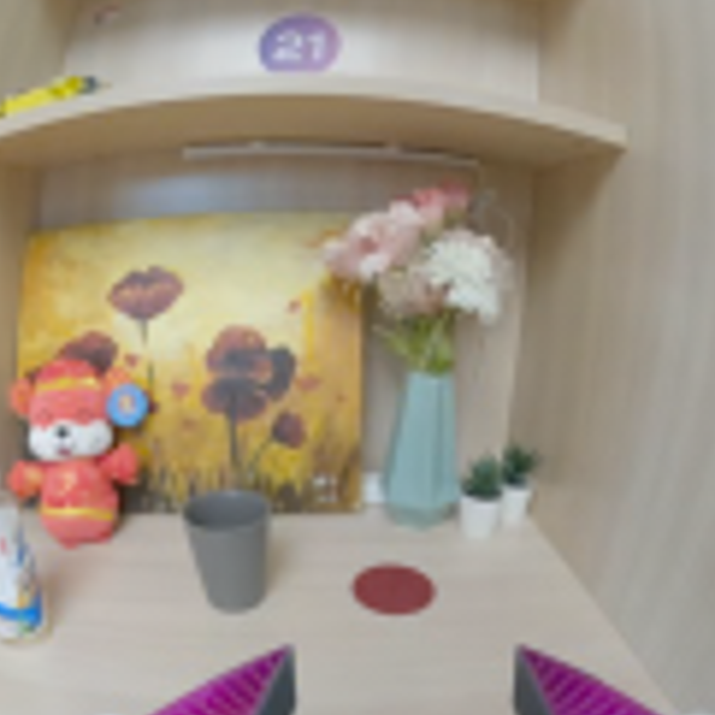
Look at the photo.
[request] the depth at the spot at pixel (487,381)? Use centimetres. Just the number.
[reply] 77.6
[request] Compute the depth of the tiny potted plant at (487,487) in camera coordinates. Use centimetres. Just the number.
[reply] 62.6
[request] Let me know the depth of the orange plush toy. Use centimetres. Just the number.
[reply] 53.5
[request] Give the pixel coordinates of a pale blue vase.
[reply] (422,434)
[request] Need to know the nearer one: the spot at pixel (62,322) or the grey cup at (227,552).
[reply] grey cup at (227,552)
[request] Work out how far the spot at pixel (493,32) is from the camera's viewpoint. Use centimetres. Just the number.
[reply] 66.4
